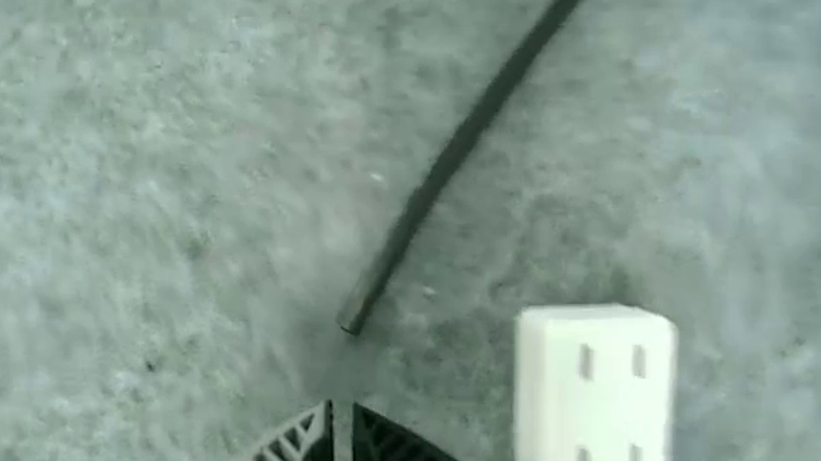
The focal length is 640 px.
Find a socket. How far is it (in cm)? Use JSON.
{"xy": [594, 419], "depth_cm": 13.4}
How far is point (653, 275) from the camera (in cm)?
16.1
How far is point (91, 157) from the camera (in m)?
0.14
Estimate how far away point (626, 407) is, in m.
0.14
